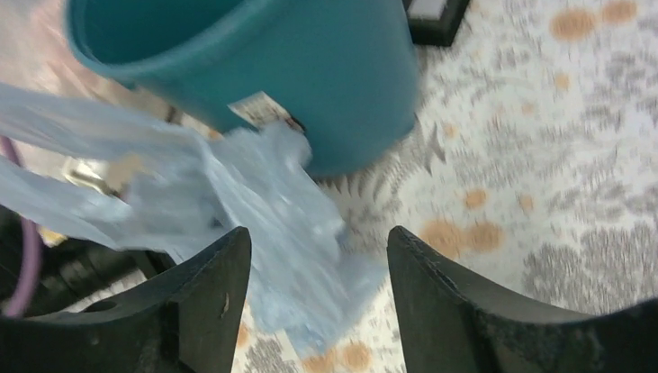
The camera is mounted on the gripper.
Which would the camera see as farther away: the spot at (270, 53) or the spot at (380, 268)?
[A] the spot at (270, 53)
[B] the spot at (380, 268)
[B]

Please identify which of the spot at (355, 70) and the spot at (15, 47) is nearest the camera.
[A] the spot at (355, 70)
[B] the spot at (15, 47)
[A]

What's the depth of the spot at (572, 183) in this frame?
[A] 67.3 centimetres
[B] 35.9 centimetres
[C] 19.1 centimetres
[B]

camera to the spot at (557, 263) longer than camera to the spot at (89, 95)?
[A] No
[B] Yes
[A]

